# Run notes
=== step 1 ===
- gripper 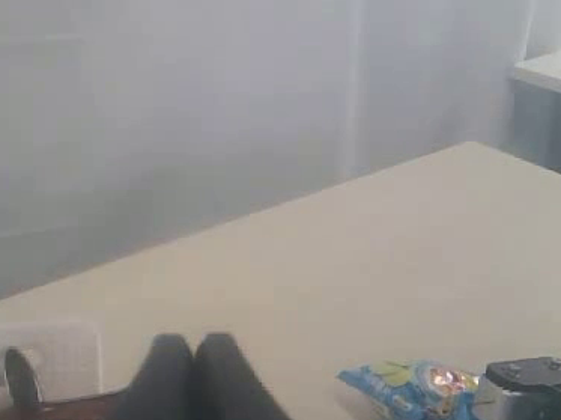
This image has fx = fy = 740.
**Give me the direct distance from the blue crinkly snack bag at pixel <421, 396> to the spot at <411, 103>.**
89.9 cm

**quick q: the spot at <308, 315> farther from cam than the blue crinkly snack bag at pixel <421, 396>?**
yes

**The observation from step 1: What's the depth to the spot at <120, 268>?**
80.5 cm

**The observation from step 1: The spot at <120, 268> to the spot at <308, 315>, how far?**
21.5 cm

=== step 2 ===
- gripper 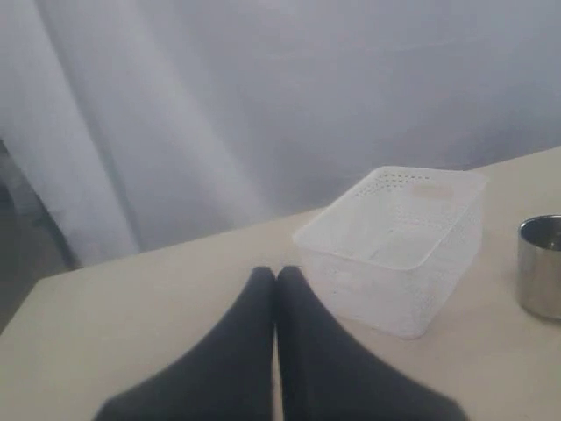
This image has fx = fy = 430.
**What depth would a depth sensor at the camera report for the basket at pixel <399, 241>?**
58.4 cm

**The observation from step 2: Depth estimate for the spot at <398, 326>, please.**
41.3 cm

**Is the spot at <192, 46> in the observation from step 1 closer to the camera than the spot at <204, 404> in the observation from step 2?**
no

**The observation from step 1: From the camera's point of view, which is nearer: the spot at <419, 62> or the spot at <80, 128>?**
the spot at <80, 128>

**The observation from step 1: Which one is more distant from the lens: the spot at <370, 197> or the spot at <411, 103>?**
the spot at <411, 103>

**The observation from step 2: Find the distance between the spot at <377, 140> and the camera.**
96.2 cm

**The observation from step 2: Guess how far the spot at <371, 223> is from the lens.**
58.7 cm

